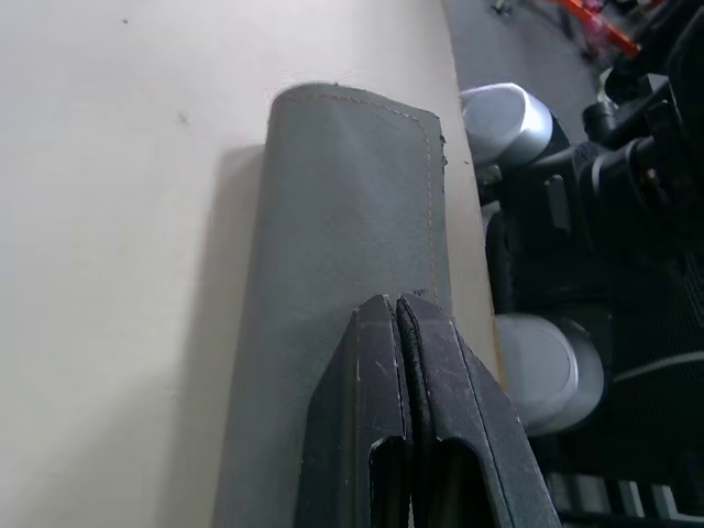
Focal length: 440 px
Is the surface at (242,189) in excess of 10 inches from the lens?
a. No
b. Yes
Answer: a
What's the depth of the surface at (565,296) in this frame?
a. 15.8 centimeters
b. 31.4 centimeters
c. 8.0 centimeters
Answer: b
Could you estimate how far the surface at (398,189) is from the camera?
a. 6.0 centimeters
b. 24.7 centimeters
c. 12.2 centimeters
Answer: c
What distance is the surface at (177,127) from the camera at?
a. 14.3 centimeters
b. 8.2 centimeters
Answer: a
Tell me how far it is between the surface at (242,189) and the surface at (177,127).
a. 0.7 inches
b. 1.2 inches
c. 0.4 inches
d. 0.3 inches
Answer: b
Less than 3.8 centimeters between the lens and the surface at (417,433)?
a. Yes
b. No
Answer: b
